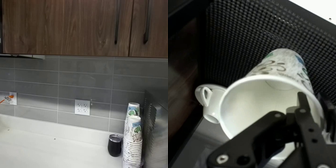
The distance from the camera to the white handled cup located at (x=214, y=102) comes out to 33.9cm.
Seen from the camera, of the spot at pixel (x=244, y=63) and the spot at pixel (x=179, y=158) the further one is the spot at pixel (x=179, y=158).
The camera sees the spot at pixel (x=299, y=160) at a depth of 8.1cm.
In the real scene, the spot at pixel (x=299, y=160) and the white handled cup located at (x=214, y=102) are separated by 27.4cm, point to point.
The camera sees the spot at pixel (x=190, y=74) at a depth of 32.3cm.
